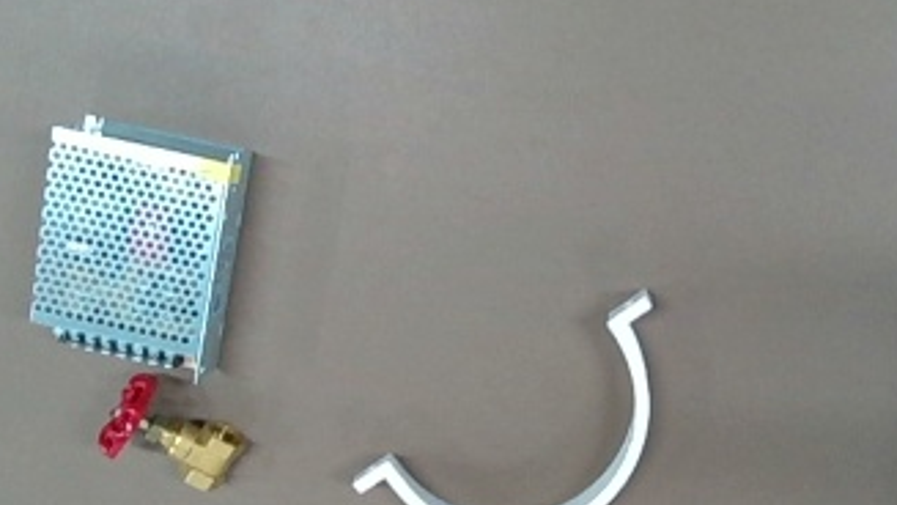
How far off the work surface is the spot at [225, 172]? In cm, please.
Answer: About 3.7cm.
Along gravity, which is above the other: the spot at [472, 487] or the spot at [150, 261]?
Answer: The spot at [150, 261].
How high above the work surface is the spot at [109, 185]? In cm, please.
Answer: About 3.3cm.
